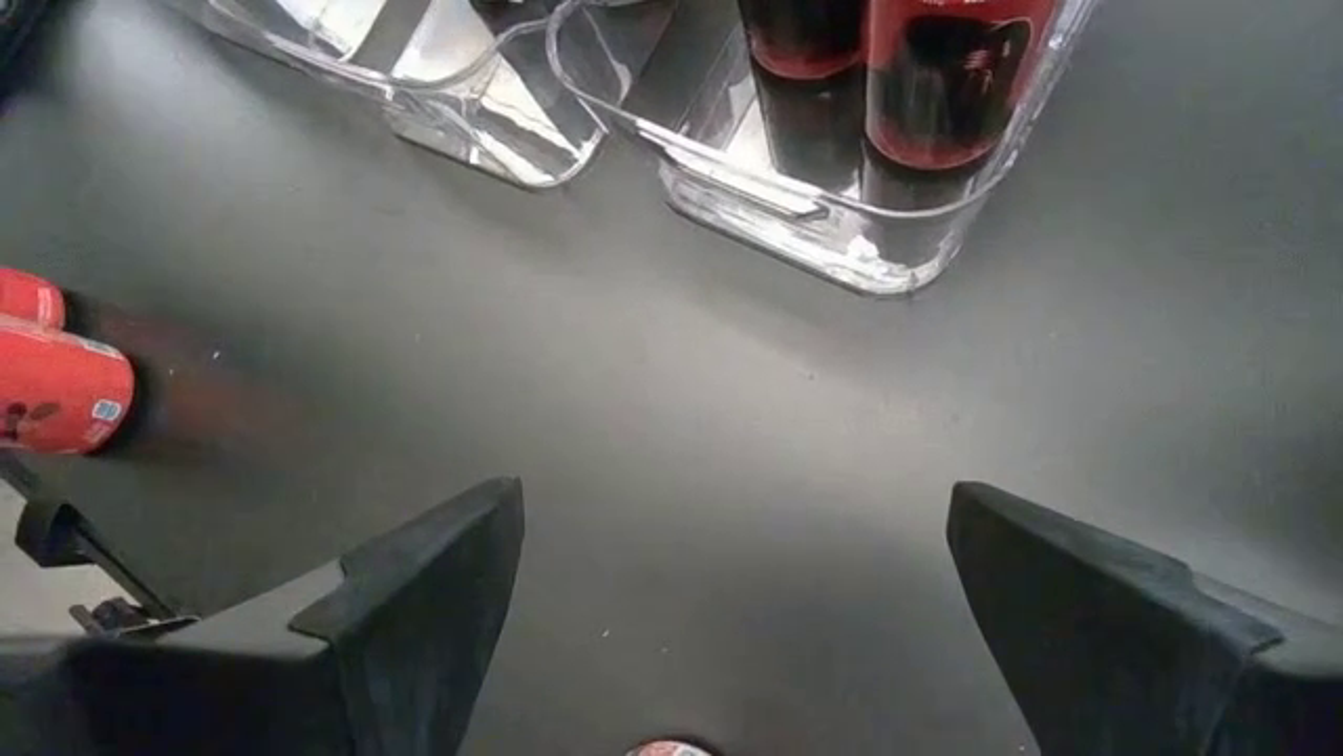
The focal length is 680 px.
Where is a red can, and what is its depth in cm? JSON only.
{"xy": [68, 379], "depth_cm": 35.7}
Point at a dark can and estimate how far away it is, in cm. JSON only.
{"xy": [794, 34], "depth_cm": 29.6}
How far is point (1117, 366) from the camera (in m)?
0.276
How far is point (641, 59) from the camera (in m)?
0.364
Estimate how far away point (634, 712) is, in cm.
29.3
